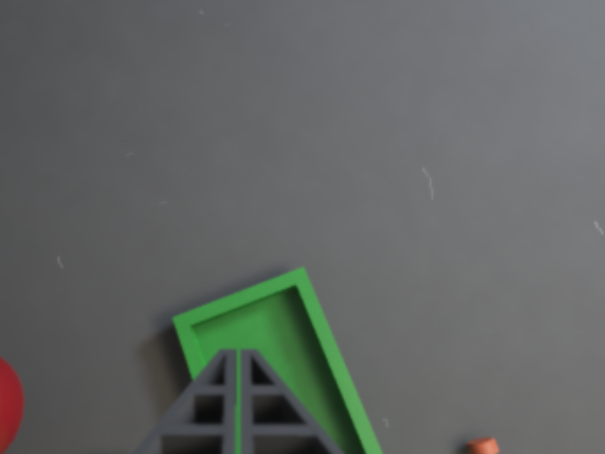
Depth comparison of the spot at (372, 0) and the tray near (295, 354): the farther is the spot at (372, 0).
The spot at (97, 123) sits 355 millimetres from the camera.
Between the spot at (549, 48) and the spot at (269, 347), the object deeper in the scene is the spot at (549, 48).
